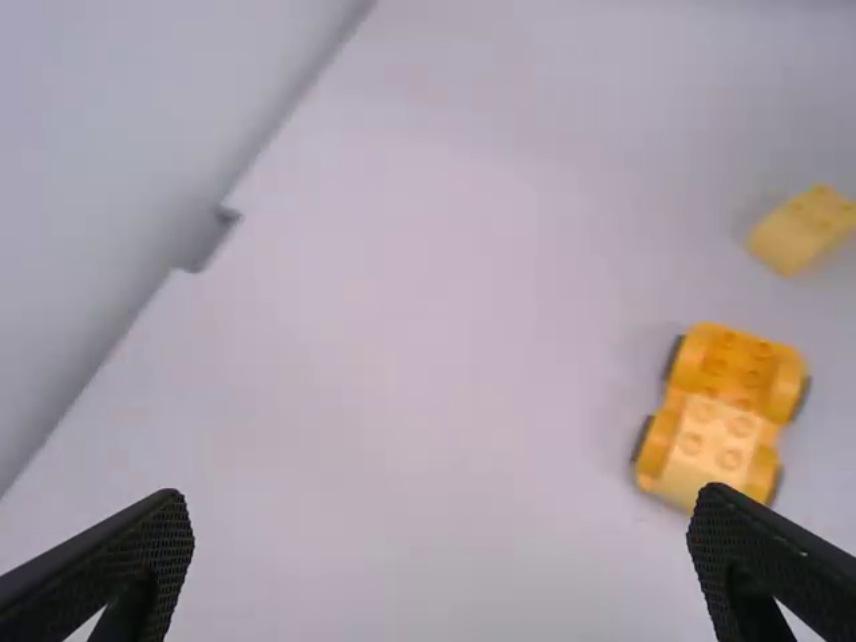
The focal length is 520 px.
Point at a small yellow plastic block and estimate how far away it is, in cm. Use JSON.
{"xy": [800, 230], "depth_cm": 28.0}
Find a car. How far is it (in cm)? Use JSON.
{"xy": [738, 387], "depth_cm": 25.6}
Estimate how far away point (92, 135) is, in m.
0.378
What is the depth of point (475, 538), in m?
0.279
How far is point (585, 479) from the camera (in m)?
0.276
